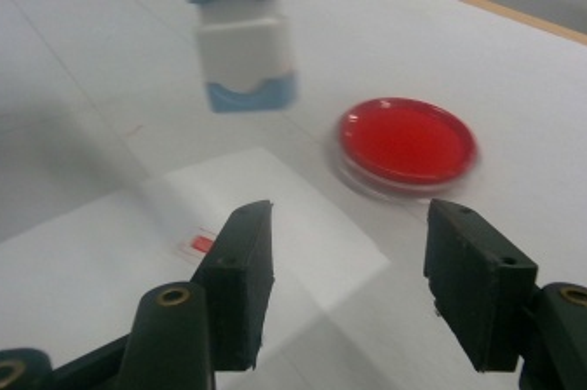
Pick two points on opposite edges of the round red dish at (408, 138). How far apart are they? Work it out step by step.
Real size ≈ 7.3 cm
Opposite edges: (338, 127), (474, 159)
Size in the image = √((474 - 338)² + (159 - 127)²) = 140 px
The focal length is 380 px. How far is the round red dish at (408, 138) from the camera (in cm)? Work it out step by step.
Distance = focal length × real size / size in the image = 380 × 7.3 / 140 = 19.8 cm
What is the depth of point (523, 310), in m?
0.071
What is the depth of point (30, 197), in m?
0.182
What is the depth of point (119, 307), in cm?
14.1
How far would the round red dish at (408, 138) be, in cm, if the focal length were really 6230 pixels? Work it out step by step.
Distance = focal length × real size / size in the image = 6230 × 7.3 / 140 = 324.9 cm
